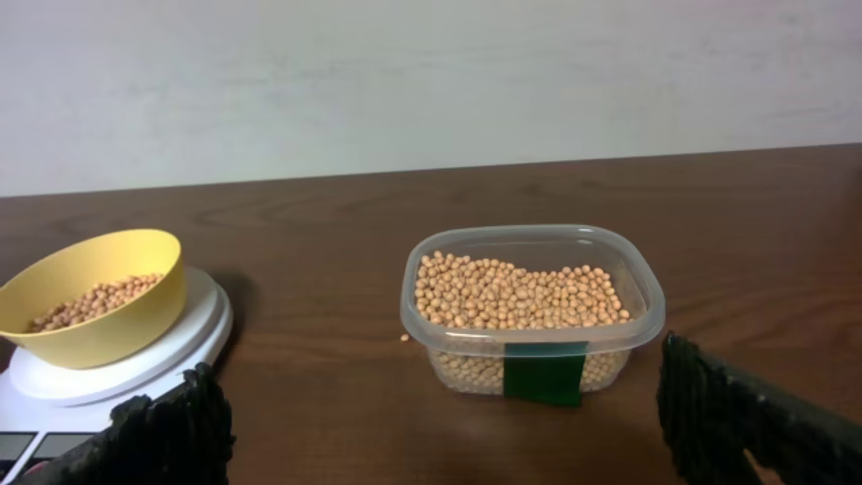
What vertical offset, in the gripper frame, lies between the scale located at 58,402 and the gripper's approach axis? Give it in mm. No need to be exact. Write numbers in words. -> Down: one hundred forty-five millimetres
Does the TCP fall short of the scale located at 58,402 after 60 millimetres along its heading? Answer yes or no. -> Yes
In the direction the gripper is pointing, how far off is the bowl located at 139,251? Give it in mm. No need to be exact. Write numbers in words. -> Two hundred forty-eight millimetres
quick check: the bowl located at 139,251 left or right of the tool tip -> Left
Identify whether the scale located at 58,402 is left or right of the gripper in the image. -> Left
